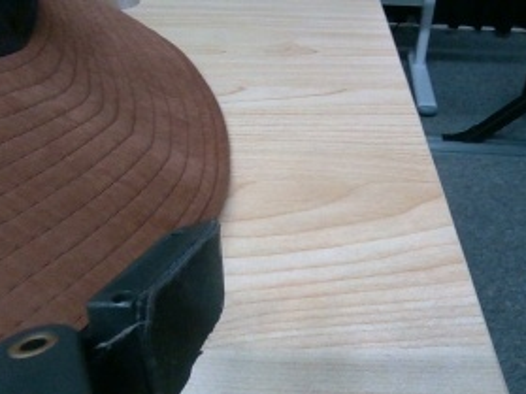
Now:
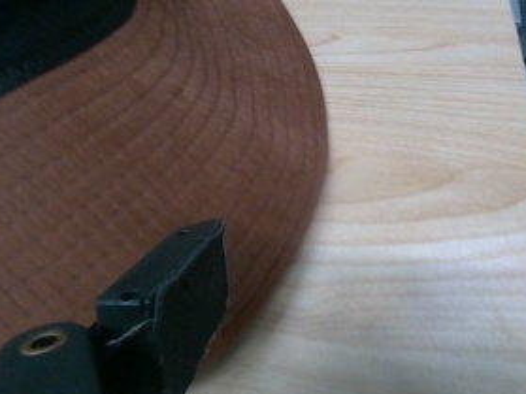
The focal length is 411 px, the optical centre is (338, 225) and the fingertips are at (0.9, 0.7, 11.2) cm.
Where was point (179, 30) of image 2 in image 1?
[77, 72]
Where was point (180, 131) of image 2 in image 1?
[59, 142]
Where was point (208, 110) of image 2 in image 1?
[97, 131]
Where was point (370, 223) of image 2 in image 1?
[269, 235]
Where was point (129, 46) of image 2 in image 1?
[11, 71]
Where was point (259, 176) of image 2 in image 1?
[151, 192]
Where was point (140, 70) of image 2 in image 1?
[20, 91]
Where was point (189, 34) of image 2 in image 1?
[88, 78]
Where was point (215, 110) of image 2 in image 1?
[106, 132]
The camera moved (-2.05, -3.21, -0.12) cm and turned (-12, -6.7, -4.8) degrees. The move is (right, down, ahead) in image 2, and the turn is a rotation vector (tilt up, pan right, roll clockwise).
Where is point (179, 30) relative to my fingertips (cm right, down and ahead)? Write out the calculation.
Match in image 1: (77, 72)
Lens distortion: small
With the camera's turn undone = (77, 72) rotated by (12, 6.7, 4.8) degrees = (134, -43)
Parallax in y = -43 − 30 = -73 px
Pixels from centre = -43 − 225 = -268 px
Depth = (focal length × move down − pixels from centre × move ahead) / parallax = (411 × (-3.21) − (-268) × (-0.12)) / (-73) = (-1319.31 − 32.16) / (-73) = -1351.47 / (-73) = 18.5 cm
Right of the camera = (x − centre x) × depth / focal length = (179 − 338) × 18.5 / 411 = -7.2 cm
Down from the camera = (y − centre y) × depth / focal length = (30 − 225) × 18.5 / 411 = -8.8 cm
From the fingertips = (right, down, depth) − fingertips = (-7.2, -8.8, 18.5) − (0.9, 0.7, 11.2) = (-8.1, -9.5, 7.3) cm
Would closing now pinch that exact spot? no
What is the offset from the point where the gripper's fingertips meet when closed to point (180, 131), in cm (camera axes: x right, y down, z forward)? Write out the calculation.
Match in image 1: (59, 142)
Lens distortion: small
With the camera's turn undone = (59, 142) rotated by (12, 6.7, 4.8) degrees = (119, 35)
Parallax in y = 35 − 131 = -96 px
Pixels from centre = 35 − 225 = -190 px
Depth = (focal length × move down − pixels from centre × move ahead) / parallax = (411 × (-3.21) − (-190) × (-0.12)) / (-96) = (-1319.31 − 22.8) / (-96) = -1342.11 / (-96) = 14.0 cm
Right of the camera = (x − centre x) × depth / focal length = (180 − 338) × 14.0 / 411 = -5.4 cm
Down from the camera = (y − centre y) × depth / focal length = (131 − 225) × 14.0 / 411 = -3.2 cm
From the fingertips = (right, down, depth) − fingertips = (-5.4, -3.2, 14.0) − (0.9, 0.7, 11.2) = (-6.3, -3.9, 2.8) cm
Would closing now pinch that exact spot? no
